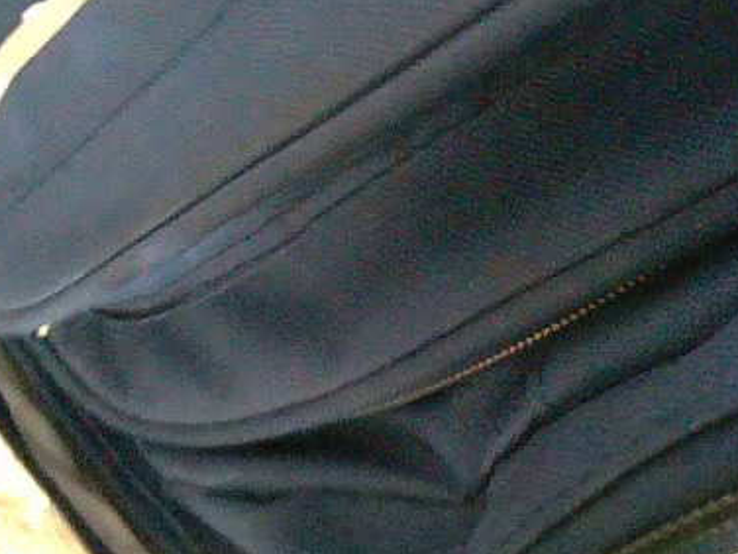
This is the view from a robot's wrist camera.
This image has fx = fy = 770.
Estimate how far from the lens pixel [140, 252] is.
about 4.5 inches
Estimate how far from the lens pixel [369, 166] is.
about 3.9 inches
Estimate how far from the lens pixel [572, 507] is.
about 3.2 inches
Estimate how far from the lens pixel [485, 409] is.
about 4.0 inches
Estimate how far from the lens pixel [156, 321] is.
about 5.0 inches
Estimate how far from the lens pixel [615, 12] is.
about 3.1 inches
